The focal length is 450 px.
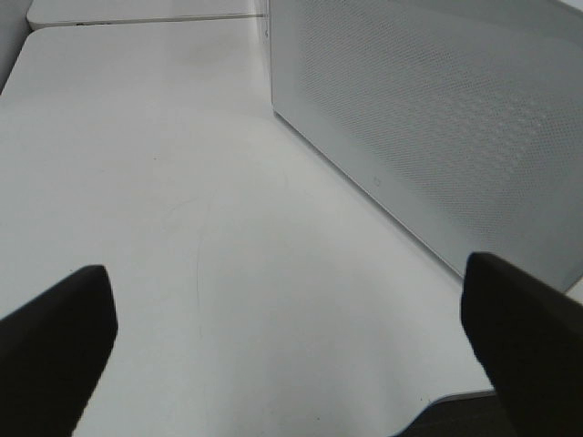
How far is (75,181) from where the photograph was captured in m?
0.47

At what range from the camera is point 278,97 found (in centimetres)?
51.8

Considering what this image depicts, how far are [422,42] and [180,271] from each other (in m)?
0.27

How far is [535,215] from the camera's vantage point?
296mm

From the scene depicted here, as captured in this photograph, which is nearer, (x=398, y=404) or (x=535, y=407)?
(x=535, y=407)

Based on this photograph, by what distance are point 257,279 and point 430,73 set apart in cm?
21.6

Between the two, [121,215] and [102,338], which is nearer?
[102,338]

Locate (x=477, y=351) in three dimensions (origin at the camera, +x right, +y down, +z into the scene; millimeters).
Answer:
(48, 40, 117)

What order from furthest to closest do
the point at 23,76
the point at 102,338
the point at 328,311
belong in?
1. the point at 23,76
2. the point at 328,311
3. the point at 102,338

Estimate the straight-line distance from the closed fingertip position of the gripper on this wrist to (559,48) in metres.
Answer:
0.21

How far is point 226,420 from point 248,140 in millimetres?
296

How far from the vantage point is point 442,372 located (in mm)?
338

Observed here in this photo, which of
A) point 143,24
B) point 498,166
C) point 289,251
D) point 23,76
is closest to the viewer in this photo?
point 498,166

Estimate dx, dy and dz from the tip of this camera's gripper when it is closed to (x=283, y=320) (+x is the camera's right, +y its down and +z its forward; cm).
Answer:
(-0.5, 6.7, 24.5)

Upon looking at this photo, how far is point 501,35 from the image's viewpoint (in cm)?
26.2

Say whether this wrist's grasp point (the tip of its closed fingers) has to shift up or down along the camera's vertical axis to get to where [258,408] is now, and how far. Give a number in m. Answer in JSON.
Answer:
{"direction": "down", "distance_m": 0.117}

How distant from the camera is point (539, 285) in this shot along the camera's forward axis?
100 mm

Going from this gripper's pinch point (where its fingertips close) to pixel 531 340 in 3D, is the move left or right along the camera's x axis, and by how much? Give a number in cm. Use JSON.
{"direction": "right", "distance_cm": 5.0}

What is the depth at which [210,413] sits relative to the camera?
1.046ft

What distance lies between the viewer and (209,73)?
23.72 inches

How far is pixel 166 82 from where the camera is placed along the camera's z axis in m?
0.59

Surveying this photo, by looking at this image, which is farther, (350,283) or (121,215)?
(121,215)

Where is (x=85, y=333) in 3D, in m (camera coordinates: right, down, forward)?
(-0.047, 0.031, 0.105)

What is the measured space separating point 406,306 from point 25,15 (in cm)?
70.8

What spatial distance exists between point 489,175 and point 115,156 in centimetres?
37.9

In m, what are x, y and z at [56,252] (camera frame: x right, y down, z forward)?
(-0.212, 0.049, 0.411)

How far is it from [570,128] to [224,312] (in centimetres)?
27.5
